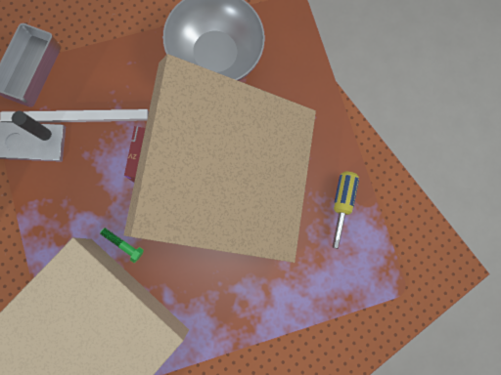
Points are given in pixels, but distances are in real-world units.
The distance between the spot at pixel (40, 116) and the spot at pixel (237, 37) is 0.252 m.
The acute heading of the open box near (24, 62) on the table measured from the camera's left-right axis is 70 degrees.
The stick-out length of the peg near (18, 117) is 0.061 m.
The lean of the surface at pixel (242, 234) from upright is 63 degrees.
